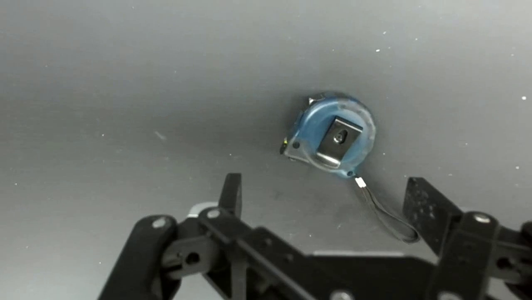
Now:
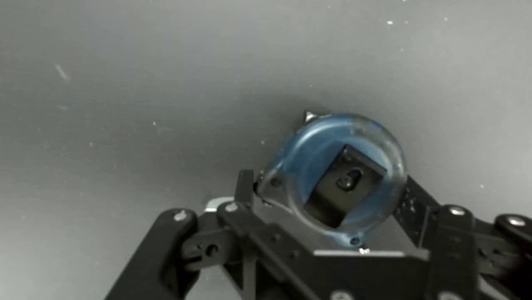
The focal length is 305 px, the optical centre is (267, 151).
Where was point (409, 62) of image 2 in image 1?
[398, 74]
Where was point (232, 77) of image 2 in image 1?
[277, 112]
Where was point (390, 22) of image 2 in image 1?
[379, 51]
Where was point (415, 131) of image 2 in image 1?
[412, 118]
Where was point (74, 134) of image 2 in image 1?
[177, 174]
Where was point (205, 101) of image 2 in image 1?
[262, 132]
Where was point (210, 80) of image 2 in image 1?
[263, 117]
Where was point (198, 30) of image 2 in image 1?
[247, 87]
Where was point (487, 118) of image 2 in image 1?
[460, 98]
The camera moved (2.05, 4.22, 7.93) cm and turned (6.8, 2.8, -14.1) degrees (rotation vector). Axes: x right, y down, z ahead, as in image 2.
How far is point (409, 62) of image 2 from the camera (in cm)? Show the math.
Same point in image 1: (398, 74)
Lens distortion: small
Corrected for the turn = (398, 74) rotated by (-6.8, -2.8, 14.1) degrees = (389, 143)
Shift in y = 143 - 62 = 81 px
Pixels from centre = 143 - 151 = -8 px
Depth = (focal length * move down - pixels from centre * move ahead) / shift = (305 * 4.22 - (-8) * 7.93) / 81 = (1287.1 - (-63.44)) / 81 = 1350.54 / 81 = 16.7 cm
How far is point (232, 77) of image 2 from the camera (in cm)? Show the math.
Same point in image 1: (277, 112)
Lens distortion: small
Corrected for the turn = (277, 112) rotated by (-6.8, -2.8, 14.1) degrees = (267, 150)
Shift in y = 150 - 77 = 73 px
Pixels from centre = 150 - 151 = -1 px
Depth = (focal length * move down - pixels from centre * move ahead) / shift = (305 * 4.22 - (-1) * 7.93) / 73 = (1287.1 - (-7.93)) / 73 = 1295.03 / 73 = 17.7 cm
